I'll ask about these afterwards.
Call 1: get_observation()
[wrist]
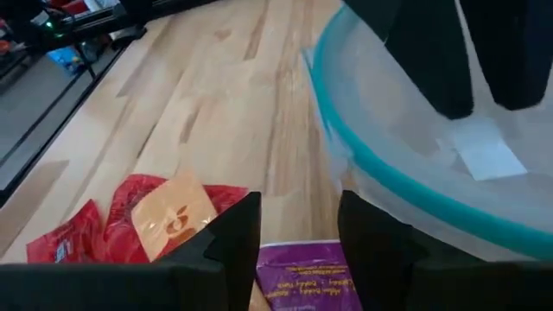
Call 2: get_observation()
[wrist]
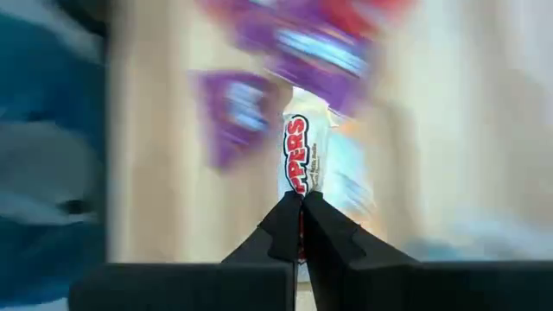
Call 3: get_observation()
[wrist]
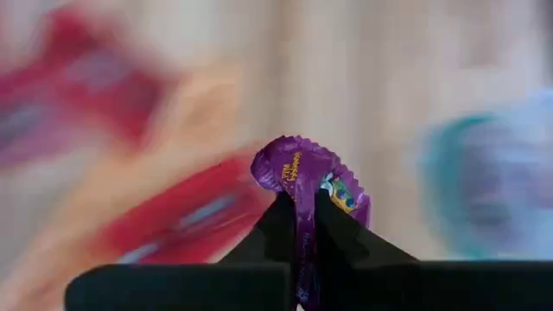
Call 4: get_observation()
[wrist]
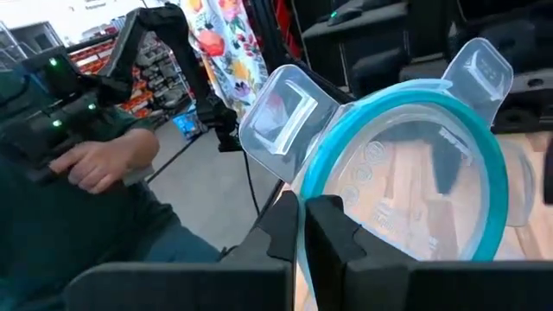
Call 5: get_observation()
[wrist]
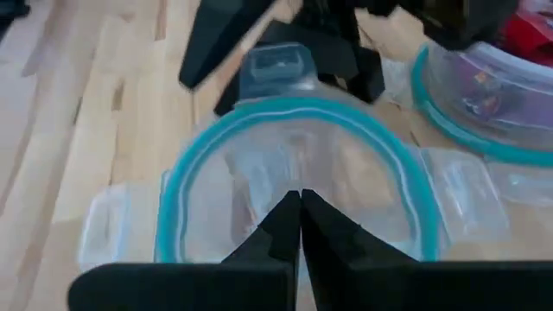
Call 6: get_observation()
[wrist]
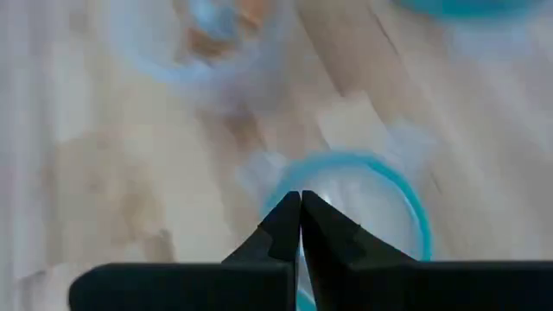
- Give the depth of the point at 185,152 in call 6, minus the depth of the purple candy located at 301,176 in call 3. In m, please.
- 0.134 meters
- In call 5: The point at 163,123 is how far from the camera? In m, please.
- 0.270 meters
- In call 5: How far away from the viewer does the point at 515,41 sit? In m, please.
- 0.187 meters
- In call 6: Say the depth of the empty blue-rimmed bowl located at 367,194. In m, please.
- 0.198 meters
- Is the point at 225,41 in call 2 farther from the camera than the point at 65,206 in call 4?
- No
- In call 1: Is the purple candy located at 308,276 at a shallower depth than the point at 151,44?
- Yes
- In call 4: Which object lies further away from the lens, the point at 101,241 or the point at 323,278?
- The point at 101,241
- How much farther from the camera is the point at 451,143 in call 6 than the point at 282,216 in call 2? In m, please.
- 0.118 meters
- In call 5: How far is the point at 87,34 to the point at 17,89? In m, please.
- 0.110 meters
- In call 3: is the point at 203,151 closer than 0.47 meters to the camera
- Yes
